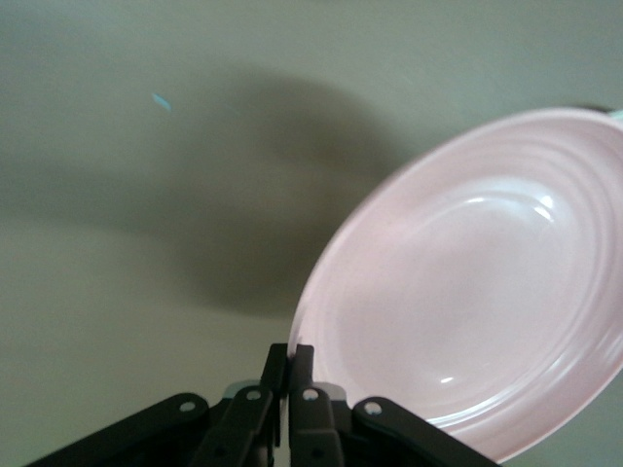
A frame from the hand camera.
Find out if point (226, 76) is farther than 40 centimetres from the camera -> no
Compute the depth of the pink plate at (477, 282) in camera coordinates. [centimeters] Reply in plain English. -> I'd estimate 19.0 centimetres.
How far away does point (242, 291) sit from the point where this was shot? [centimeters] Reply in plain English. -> Roughly 34.1 centimetres.
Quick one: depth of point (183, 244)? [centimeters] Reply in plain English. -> 31.5 centimetres from the camera.
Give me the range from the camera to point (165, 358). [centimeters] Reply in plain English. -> The camera is 35.9 centimetres from point (165, 358).
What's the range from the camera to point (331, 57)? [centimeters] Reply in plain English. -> That's 27.4 centimetres.
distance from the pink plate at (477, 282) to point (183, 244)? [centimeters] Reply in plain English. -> Just about 23.0 centimetres.
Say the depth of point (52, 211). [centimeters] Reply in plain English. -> Somewhere near 28.7 centimetres.
